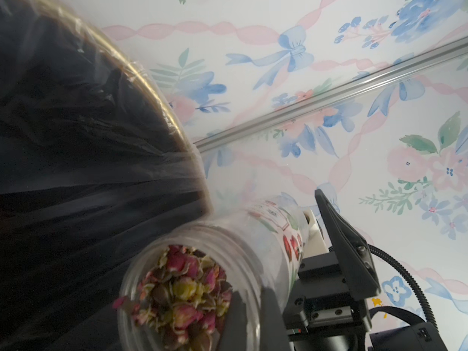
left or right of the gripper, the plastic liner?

left

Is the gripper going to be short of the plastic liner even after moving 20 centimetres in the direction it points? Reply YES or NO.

NO

